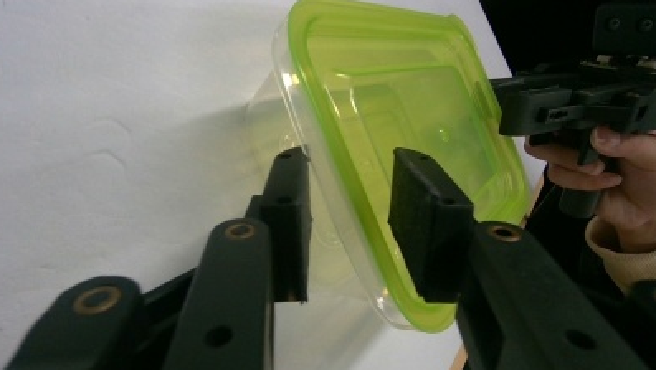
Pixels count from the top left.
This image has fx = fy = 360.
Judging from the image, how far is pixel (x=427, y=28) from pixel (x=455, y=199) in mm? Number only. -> 127
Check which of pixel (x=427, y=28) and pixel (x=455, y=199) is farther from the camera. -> pixel (x=427, y=28)
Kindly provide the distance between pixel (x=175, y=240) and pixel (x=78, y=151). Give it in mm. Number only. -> 37
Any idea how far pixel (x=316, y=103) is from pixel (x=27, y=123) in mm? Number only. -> 76
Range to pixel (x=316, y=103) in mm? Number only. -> 98
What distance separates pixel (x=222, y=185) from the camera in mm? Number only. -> 127
